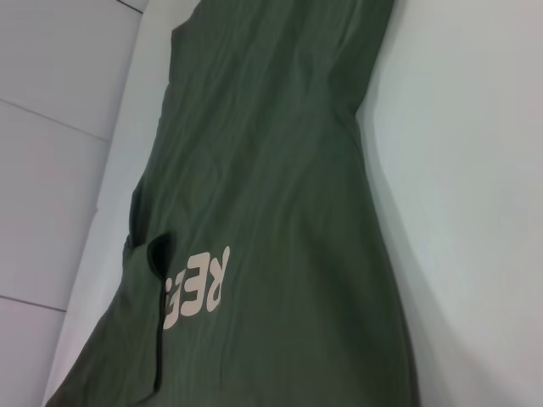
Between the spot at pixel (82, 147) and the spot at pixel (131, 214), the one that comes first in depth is the spot at pixel (131, 214).
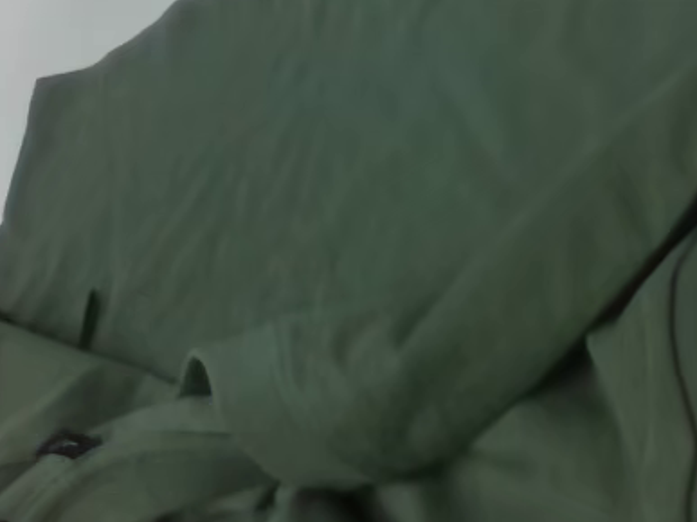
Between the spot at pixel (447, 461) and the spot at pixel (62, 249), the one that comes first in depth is the spot at pixel (447, 461).
